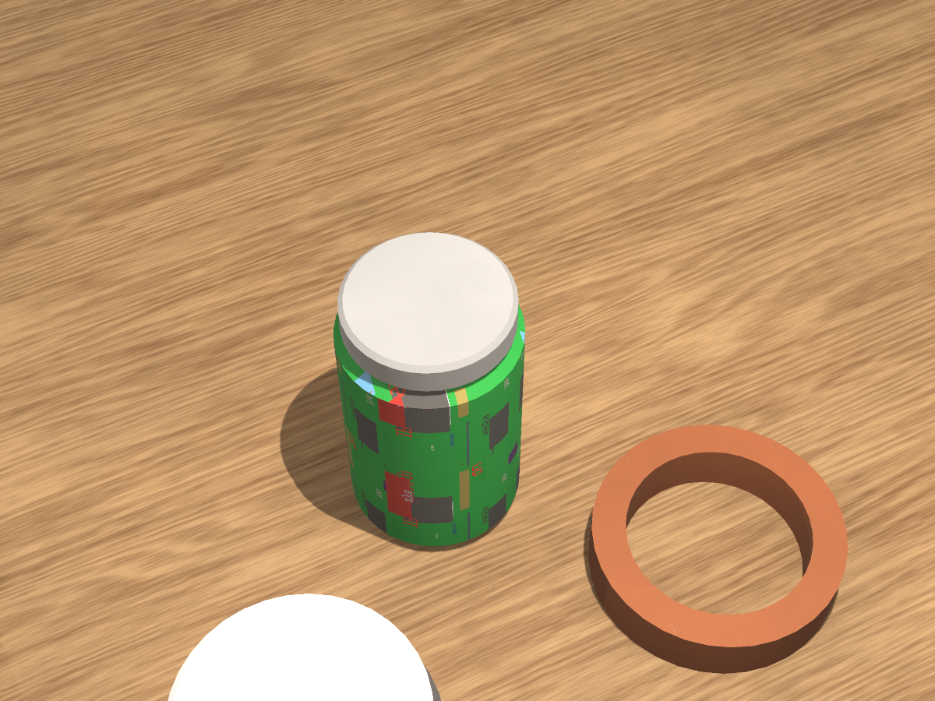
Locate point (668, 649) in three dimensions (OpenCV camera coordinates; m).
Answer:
(0.080, 0.119, 0.586)

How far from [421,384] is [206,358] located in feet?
0.62

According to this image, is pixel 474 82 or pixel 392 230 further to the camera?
pixel 474 82

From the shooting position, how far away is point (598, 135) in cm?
77.3

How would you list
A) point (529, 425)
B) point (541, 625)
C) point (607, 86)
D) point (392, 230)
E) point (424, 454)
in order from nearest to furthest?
point (424, 454) → point (541, 625) → point (529, 425) → point (392, 230) → point (607, 86)

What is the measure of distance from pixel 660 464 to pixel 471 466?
3.60 inches

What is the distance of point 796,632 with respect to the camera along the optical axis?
1.894ft

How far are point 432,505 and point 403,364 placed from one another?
0.09 meters

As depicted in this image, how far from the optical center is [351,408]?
567mm

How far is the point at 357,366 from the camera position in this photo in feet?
1.79

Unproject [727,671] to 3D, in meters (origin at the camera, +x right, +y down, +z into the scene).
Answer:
(0.104, 0.128, 0.589)

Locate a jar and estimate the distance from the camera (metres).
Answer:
(431, 386), 0.532 metres

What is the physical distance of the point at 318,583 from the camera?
61.6 centimetres

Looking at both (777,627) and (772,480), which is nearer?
(777,627)

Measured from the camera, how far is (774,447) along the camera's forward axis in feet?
2.06

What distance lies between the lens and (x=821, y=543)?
599 millimetres

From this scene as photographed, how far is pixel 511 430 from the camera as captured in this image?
58.3 centimetres

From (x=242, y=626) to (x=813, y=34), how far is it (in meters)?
0.51
